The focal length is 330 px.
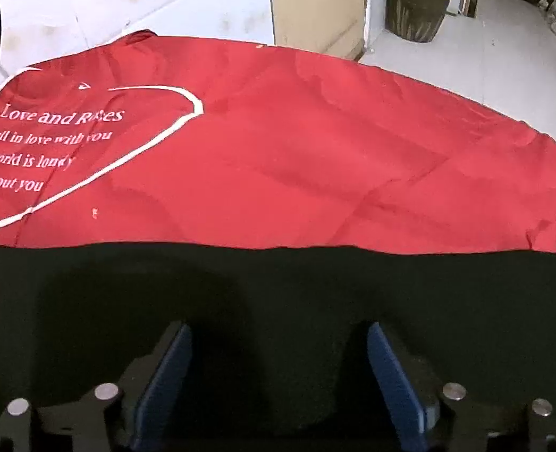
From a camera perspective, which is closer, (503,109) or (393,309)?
(393,309)

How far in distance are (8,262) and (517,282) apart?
25.4 cm

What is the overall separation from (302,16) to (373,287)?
87.2cm

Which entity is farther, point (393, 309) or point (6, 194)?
point (6, 194)

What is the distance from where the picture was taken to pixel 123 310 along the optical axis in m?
0.12

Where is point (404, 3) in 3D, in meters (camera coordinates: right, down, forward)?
(0.628, -1.117, 1.267)

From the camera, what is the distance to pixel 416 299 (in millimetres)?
116

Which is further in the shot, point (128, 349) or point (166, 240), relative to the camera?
point (166, 240)

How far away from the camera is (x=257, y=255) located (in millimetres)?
130

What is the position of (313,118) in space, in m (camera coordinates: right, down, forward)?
(0.023, -0.070, 0.204)

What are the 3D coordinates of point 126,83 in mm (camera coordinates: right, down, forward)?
(-135, -129, 251)

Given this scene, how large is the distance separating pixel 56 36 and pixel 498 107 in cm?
154.2

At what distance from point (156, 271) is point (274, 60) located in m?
0.21

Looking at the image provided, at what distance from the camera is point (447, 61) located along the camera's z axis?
1.34 m

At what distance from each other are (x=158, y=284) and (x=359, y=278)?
0.263 ft

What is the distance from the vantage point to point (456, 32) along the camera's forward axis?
1.57 m

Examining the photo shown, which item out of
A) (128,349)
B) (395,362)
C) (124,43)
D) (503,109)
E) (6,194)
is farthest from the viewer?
(503,109)

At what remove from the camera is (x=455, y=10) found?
5.642 ft

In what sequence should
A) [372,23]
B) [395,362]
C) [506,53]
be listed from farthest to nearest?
[506,53] > [372,23] > [395,362]

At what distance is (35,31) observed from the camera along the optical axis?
0.750ft

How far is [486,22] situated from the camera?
5.705 ft

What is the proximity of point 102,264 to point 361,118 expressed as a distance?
173 mm

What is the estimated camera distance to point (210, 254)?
131 mm
